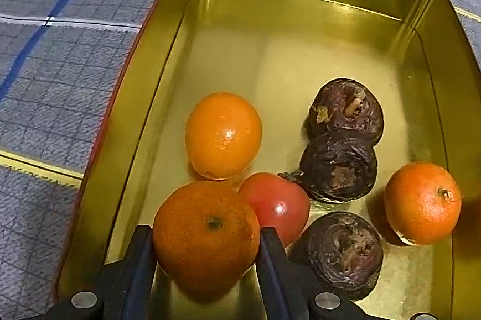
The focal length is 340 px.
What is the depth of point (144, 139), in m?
0.171
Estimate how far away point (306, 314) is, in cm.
7.3
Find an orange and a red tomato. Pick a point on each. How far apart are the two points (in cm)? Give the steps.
Orange: at (222, 133), depth ≈ 14.0 cm
Red tomato: at (280, 205), depth ≈ 12.8 cm
Offset across the image ≈ 3.6 cm
Depth offset = 14.0 - 12.8 = 1.2 cm
Total distance = sqrt(offset across the image^2 + depth offset^2) = sqrt(3.6^2 + 1.2^2) = 3.8 cm
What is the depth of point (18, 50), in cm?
21.1
